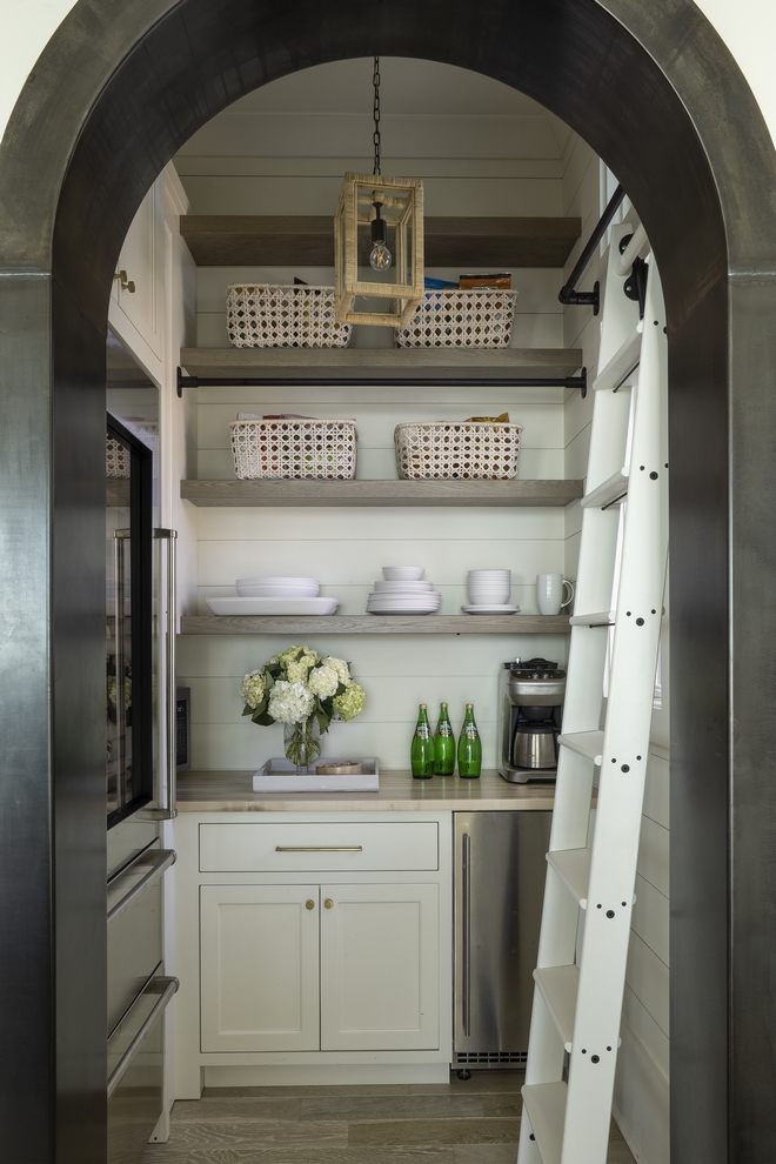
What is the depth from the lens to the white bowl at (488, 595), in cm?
302.1
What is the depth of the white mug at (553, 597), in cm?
304.9
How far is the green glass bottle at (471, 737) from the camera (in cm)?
303.3
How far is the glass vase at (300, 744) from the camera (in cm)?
298.2
